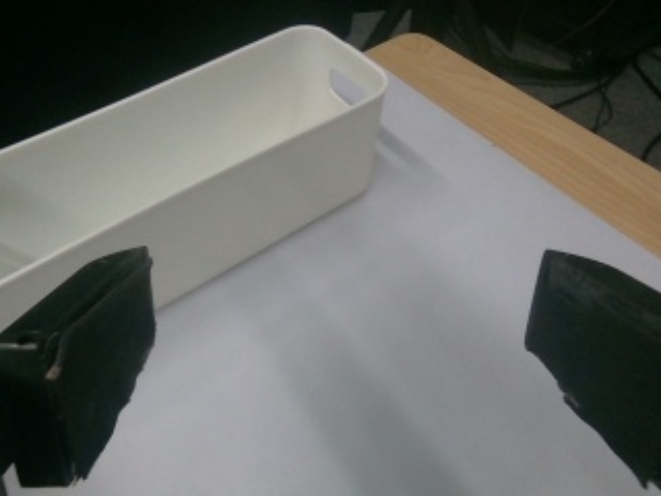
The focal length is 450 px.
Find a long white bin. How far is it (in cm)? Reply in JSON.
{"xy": [178, 197], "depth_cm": 23.3}
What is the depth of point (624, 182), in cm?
35.9
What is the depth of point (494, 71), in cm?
134.5
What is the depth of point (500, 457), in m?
0.23
